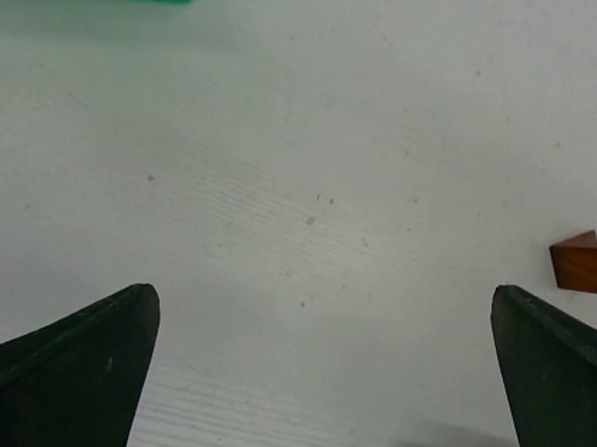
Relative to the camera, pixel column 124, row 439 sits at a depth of 13.2 centimetres.
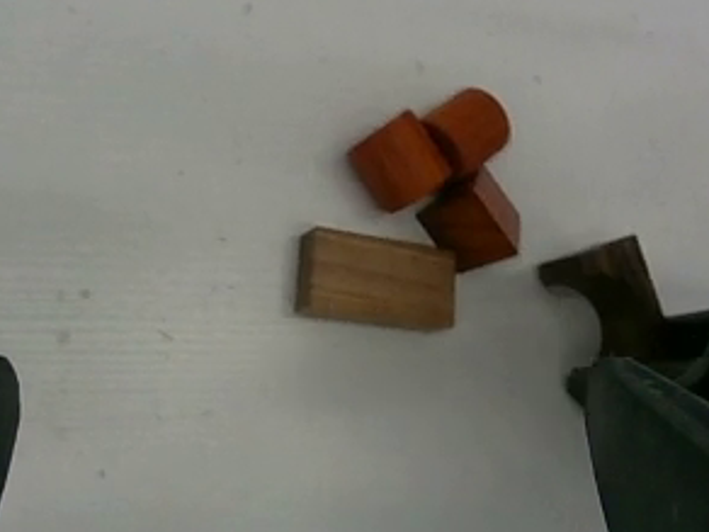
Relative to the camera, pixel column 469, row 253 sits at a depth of 36.6 centimetres.
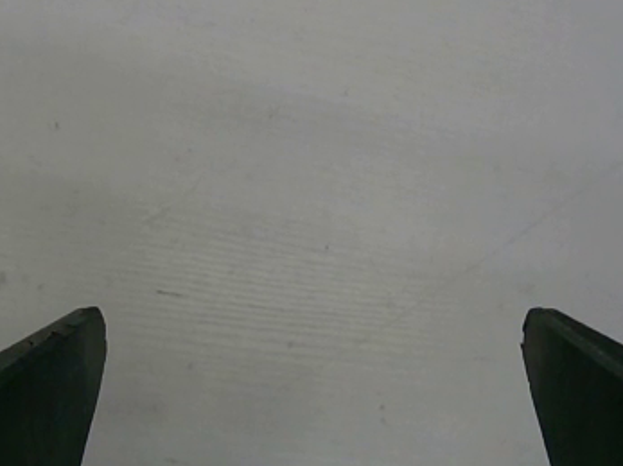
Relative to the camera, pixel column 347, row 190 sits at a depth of 29.6 centimetres.
